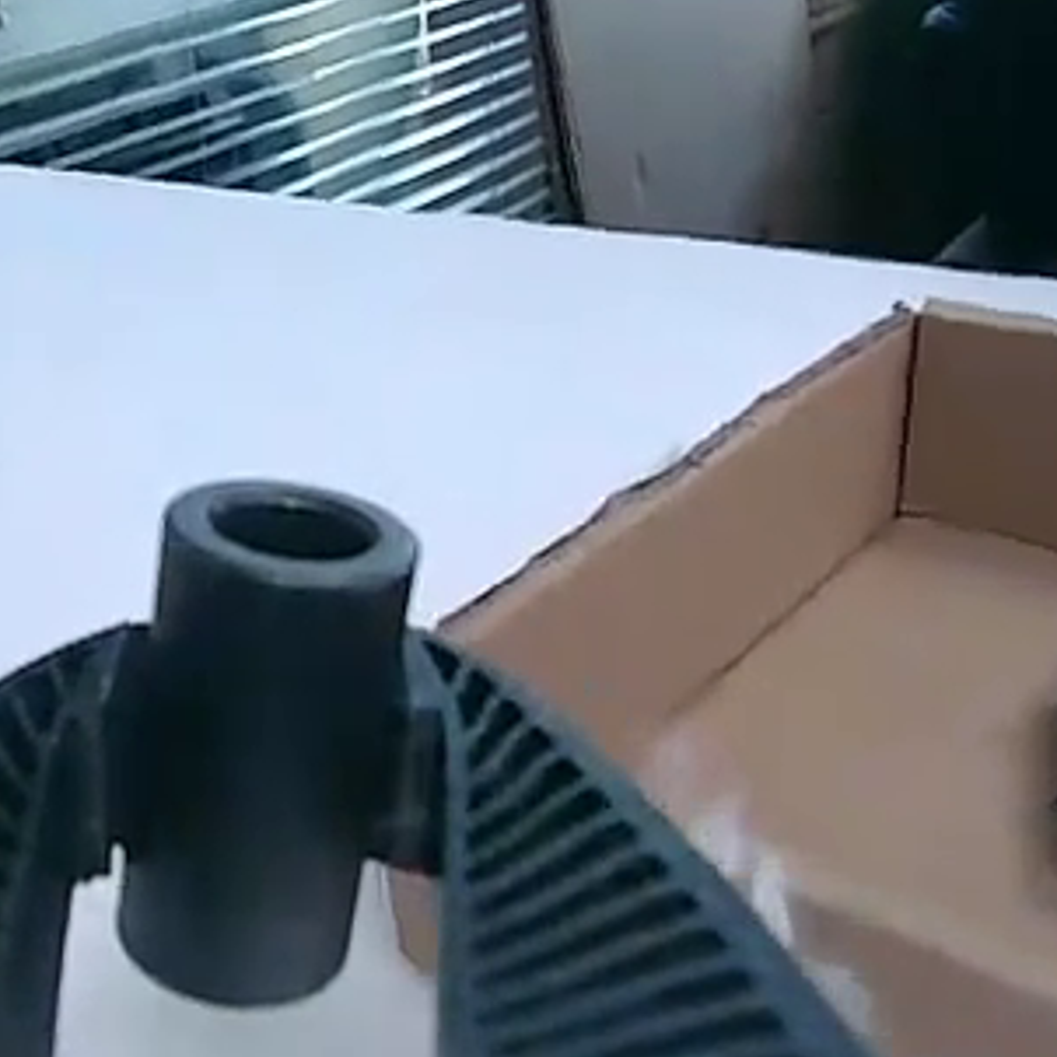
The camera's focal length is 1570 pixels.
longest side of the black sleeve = 1.5 inches
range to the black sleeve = 4.4 inches
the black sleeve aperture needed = 1.0 inches
